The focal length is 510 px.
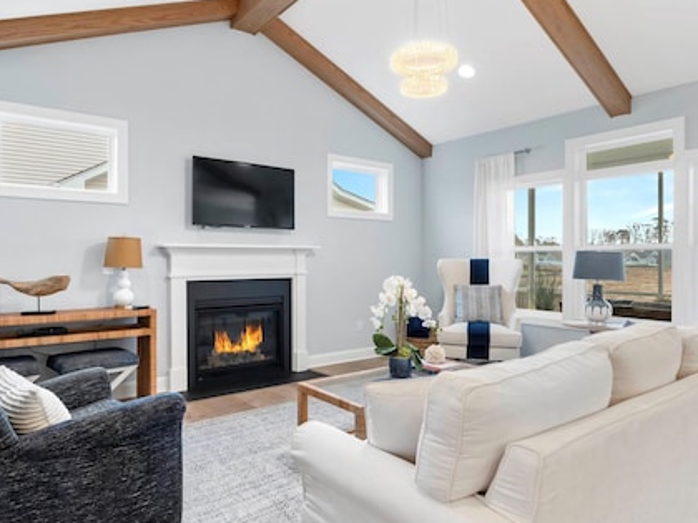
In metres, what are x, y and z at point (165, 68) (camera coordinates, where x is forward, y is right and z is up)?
(4.46, -1.63, 1.71)

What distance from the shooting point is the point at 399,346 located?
3161mm

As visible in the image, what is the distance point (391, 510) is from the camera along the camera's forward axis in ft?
4.28

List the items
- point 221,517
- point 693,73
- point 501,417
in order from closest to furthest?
1. point 501,417
2. point 221,517
3. point 693,73

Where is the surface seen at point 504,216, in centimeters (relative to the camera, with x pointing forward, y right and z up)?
(565, 171, 50)

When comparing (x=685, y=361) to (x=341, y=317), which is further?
(x=341, y=317)

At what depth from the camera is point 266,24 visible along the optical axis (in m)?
4.81

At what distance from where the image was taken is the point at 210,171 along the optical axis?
4676 millimetres

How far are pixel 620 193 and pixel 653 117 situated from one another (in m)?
0.73

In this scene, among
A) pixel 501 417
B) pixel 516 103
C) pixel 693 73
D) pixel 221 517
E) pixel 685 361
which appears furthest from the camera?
pixel 516 103

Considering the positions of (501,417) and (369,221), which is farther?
(369,221)

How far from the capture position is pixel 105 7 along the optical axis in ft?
12.6

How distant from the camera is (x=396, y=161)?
6.28 m

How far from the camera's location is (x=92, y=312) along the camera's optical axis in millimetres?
3761

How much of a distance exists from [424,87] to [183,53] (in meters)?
2.43

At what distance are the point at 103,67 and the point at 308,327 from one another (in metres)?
3.10

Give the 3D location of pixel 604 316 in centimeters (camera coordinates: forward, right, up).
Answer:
(454, 225, -48)

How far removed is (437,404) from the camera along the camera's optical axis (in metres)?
1.25

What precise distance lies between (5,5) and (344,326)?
4.10 m

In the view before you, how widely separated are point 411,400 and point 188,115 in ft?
13.0

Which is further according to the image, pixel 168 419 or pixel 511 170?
pixel 511 170

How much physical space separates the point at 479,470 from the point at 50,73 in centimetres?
423

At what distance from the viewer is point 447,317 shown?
530 centimetres
